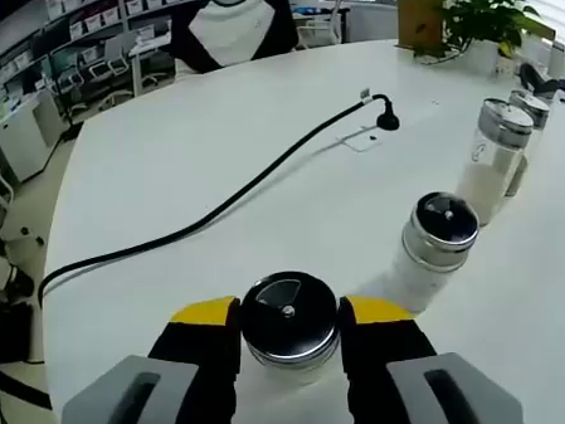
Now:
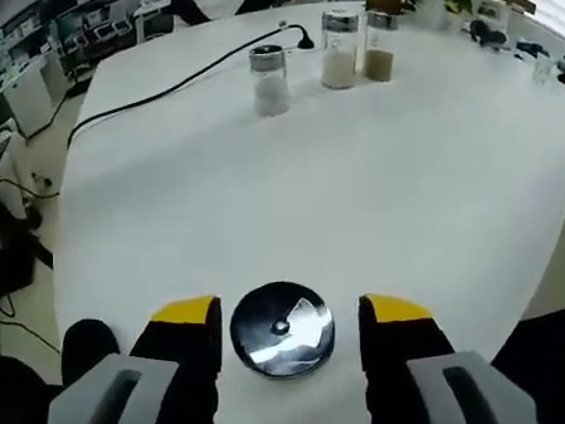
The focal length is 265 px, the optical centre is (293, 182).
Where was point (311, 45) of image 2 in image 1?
[395, 125]
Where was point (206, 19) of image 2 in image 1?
[217, 65]
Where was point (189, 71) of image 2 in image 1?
[215, 169]
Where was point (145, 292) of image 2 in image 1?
out of view
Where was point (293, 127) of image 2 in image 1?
[459, 337]
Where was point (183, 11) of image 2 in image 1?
[186, 55]
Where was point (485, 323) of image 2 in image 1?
out of view
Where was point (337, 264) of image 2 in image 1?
out of view
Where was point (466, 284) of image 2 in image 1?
out of view
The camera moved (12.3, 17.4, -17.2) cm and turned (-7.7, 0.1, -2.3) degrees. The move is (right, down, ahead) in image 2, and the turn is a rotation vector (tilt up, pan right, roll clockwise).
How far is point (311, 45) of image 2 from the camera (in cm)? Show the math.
Same point in image 1: (395, 125)
Lens distortion: too large to triangulate
Depth by eye ≈ 54.4 cm
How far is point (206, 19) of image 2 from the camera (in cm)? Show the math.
Same point in image 1: (217, 65)
Lens distortion: too large to triangulate
Depth by eye ≈ 96.6 cm
